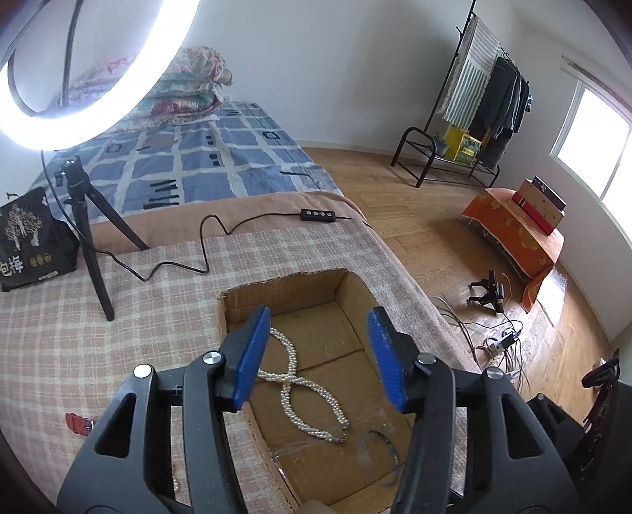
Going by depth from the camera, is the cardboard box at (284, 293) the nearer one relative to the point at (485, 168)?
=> yes
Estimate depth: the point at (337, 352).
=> approximately 26.8 centimetres
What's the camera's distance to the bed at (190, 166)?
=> approximately 53.1 centimetres
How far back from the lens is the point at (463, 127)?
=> approximately 150.4 centimetres
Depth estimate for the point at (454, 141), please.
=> approximately 158.3 centimetres
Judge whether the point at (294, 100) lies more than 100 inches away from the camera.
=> no
